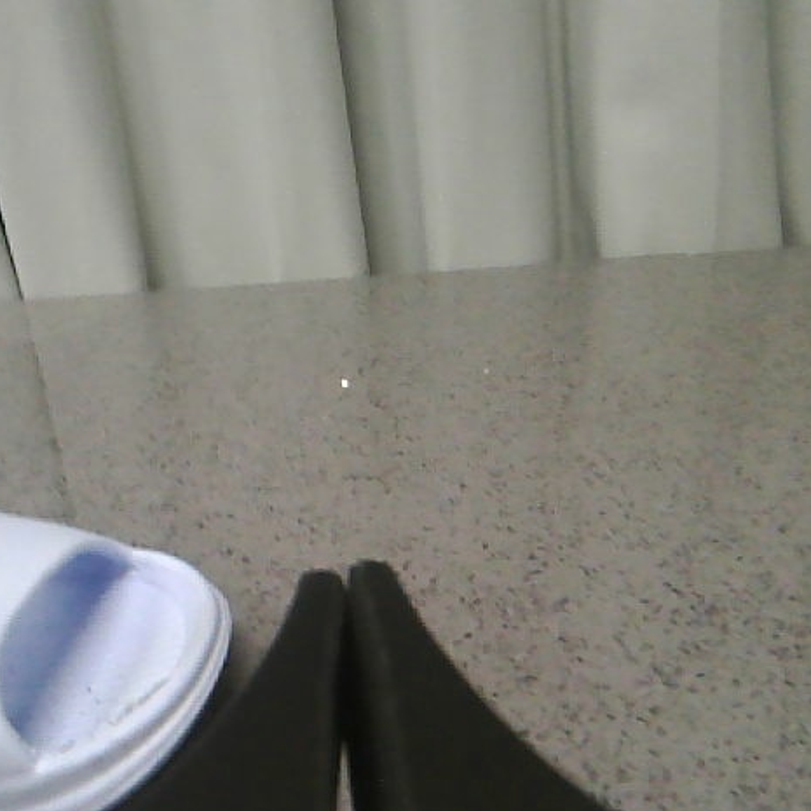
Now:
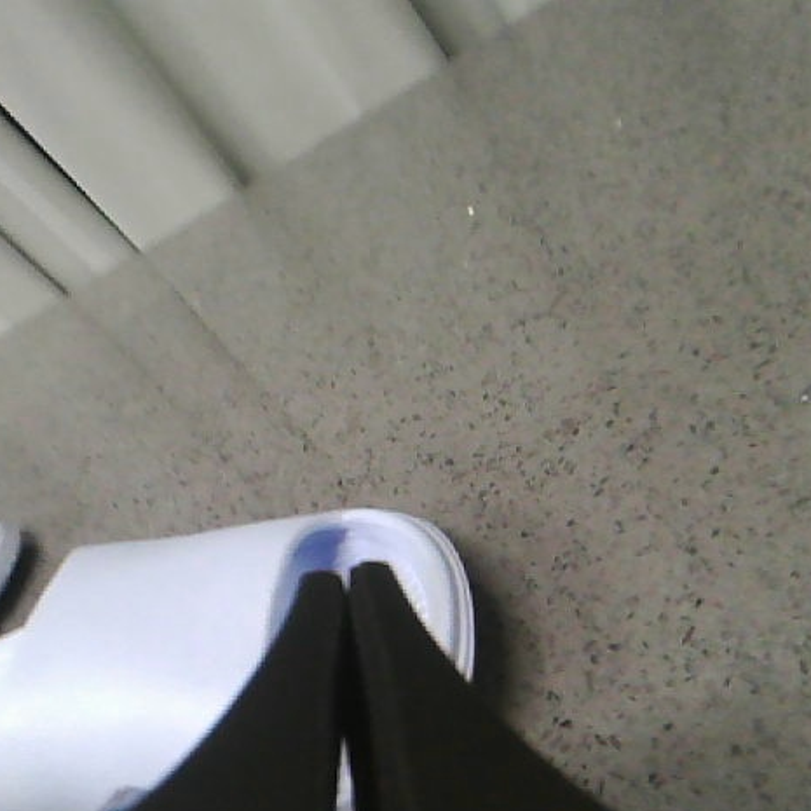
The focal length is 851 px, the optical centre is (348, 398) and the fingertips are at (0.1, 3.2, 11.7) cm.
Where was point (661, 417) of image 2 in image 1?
[440, 584]
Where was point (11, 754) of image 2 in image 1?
out of view
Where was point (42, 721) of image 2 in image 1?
out of view
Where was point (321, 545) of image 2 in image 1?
[95, 574]
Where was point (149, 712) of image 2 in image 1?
out of view
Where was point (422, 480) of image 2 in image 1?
[214, 565]
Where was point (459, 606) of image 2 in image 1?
[205, 669]
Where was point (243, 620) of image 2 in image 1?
out of view
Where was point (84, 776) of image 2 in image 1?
out of view
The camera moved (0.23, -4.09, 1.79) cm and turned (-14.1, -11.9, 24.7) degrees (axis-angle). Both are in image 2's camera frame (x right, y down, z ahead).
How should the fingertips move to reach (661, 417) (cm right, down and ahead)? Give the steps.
Match in image 1: (440, 584)
Lens distortion: small
With the camera's turn undone = (440, 584) rotated by (14.1, 11.9, -24.7) degrees = (646, 285)
Disparity in y = 285 - 417 = -132 px
Pixels from centre = 285 - 398 = -113 px
Depth = (focal length * move down - pixels from centre * move ahead) / disparity = (851 * (-4.09) - (-113) * 1.79) / (-132) = (-3480.59 - (-202.27)) / (-132) = -3278.32 / (-132) = 24.8 cm
Right of the camera = (x - centre x) * depth / focal length = (661 - 348) * 24.8 / 851 = 9.1 cm
Down from the camera = (y - centre y) * depth / focal length = (417 - 398) * 24.8 / 851 = 0.6 cm
From the fingertips = (right, down, depth) - fingertips = (9.1, 0.6, 24.8) - (0.1, 3.2, 11.7) = (9.0, -2.6, 13.1) cm
Between the fingers? no
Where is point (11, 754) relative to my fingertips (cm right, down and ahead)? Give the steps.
Match in image 1: out of view, so can't triangulate
Depth by eye ~ 22.4 cm
Right of the camera ~ -8.8 cm
Down from the camera ~ 9.2 cm
From the fingertips = (right, down, depth) - fingertips = (-8.8, 9.2, 22.4) - (0.1, 3.2, 11.7) = (-8.9, 6.0, 10.7) cm
Between the fingers? no
